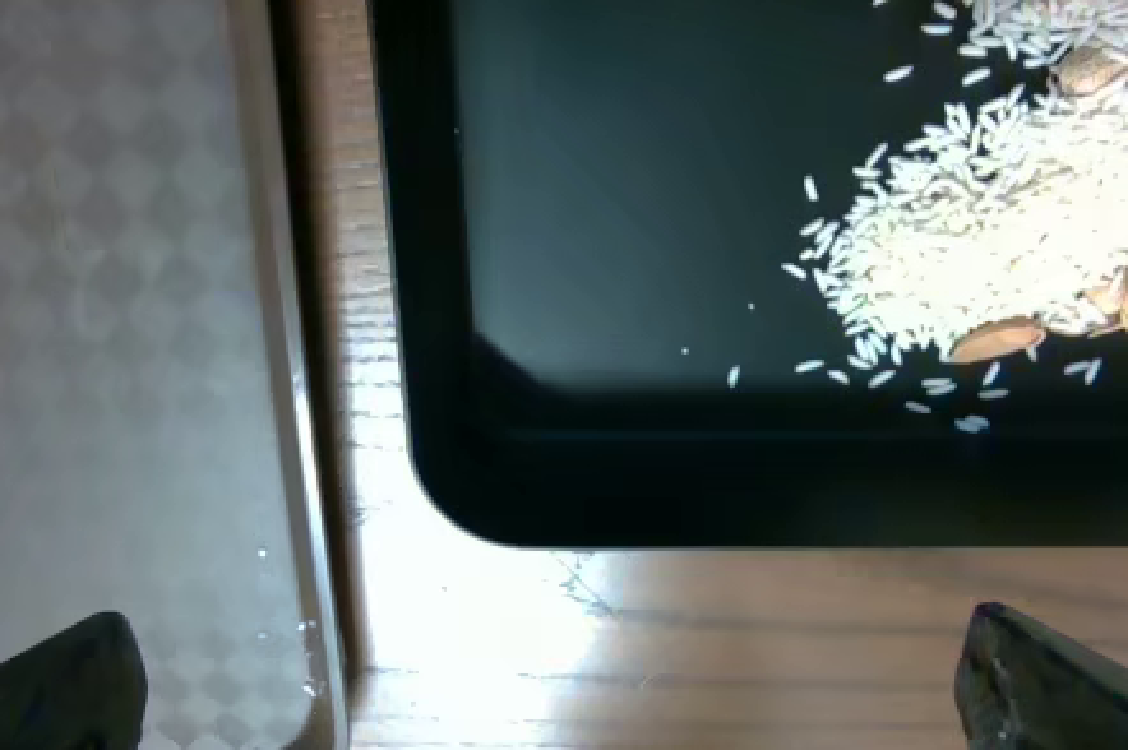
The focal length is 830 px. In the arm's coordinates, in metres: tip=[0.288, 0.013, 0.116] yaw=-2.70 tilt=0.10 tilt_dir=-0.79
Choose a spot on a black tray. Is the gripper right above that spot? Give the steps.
Black tray: pixel (629, 65)
Spot straight below the gripper: (553, 354)
Error right in the picture ≈ 0.016 m
Error up in the picture ≈ 0.071 m
Picture right, in the arm's axes = (cos(yaw), sin(yaw)) = (cos(-2.70), sin(-2.70)) = (-0.904, -0.427)
Picture up, in the arm's axes = (-sin(yaw), cos(yaw)) = (0.427, -0.904)
Move = error right × picture right + error up × picture up = 0.016 × (-0.904, -0.427) + 0.071 × (0.427, -0.904) = (0.016, -0.071) m
New position = tip + move = (0.288, 0.013) + (0.016, -0.071) = (0.304, -0.058) m
Distance to move = √(0.016² + (-0.071)²) = 0.073 m
Lined up (within 0.02 m)? 0.073 ≥ 0.02, so no
